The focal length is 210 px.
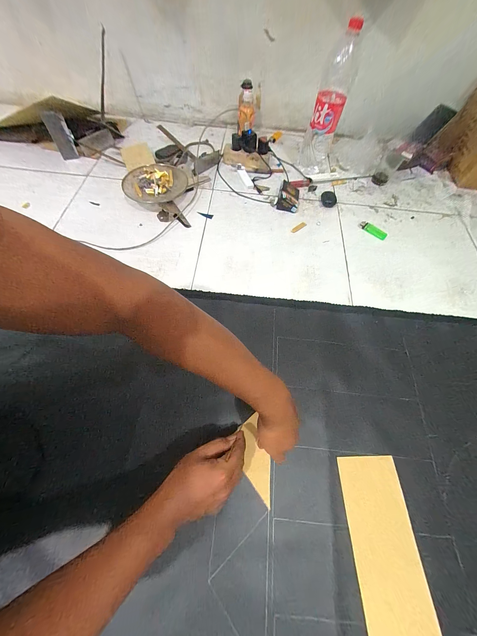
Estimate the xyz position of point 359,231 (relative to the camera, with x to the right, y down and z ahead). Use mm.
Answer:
(358, -255, 631)

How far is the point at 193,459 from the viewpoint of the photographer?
0.999ft

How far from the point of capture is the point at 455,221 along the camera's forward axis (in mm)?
641

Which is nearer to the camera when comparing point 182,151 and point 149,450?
point 149,450

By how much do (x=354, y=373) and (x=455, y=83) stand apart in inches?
44.77

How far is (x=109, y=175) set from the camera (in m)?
0.673

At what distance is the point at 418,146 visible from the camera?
0.621 meters

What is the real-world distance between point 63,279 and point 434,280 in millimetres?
769

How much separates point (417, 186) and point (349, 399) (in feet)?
2.567

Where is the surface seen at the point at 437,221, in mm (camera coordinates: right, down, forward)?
(603, -292, 650)

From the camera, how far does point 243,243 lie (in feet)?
1.950

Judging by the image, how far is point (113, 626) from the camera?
0.927 feet

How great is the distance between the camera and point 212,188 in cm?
70.4

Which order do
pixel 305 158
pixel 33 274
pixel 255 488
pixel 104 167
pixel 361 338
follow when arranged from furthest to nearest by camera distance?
1. pixel 305 158
2. pixel 104 167
3. pixel 361 338
4. pixel 255 488
5. pixel 33 274

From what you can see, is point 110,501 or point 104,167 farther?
point 104,167

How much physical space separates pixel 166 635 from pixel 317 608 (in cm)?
21.1

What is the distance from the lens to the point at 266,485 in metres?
0.362

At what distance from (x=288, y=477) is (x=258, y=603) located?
161mm

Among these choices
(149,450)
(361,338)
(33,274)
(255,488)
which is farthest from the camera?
(361,338)

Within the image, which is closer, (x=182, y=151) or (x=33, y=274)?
(x=33, y=274)

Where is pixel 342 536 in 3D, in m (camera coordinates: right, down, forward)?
(0.164, 0.345, 0.338)

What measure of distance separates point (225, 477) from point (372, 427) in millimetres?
305

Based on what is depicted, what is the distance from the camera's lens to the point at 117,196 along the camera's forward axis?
2.044 feet
